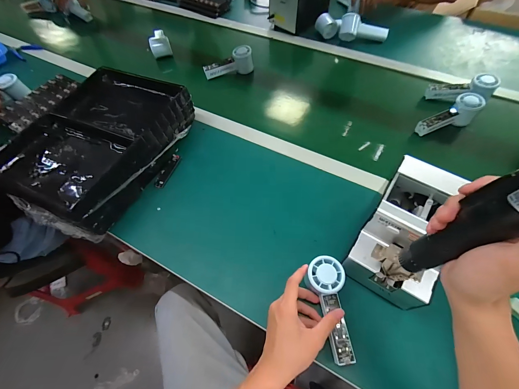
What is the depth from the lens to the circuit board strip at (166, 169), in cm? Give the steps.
Opposite edges: (179, 155), (156, 187)
Real span across the line of sight ≈ 9.1 cm
Span in the image = √((179 - 156)² + (187 - 155)²) = 39 px
Focal length ≈ 250 px
Distance = focal length × real span / span in the image = 250 × 9.1 / 39 = 58.3 cm
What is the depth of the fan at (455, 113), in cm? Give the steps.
Opposite edges: (420, 136), (481, 96)
Real span across the line of sight ≈ 17.9 cm
Span in the image = √((481 - 420)² + (136 - 96)²) = 73 px
Distance = focal length × real span / span in the image = 250 × 17.9 / 73 = 61.3 cm
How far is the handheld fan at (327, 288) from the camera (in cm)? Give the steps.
Opposite edges: (323, 255), (337, 365)
Real span across the line of sight ≈ 17.6 cm
Span in the image = √((337 - 323)² + (365 - 255)²) = 111 px
Distance = focal length × real span / span in the image = 250 × 17.6 / 111 = 39.6 cm
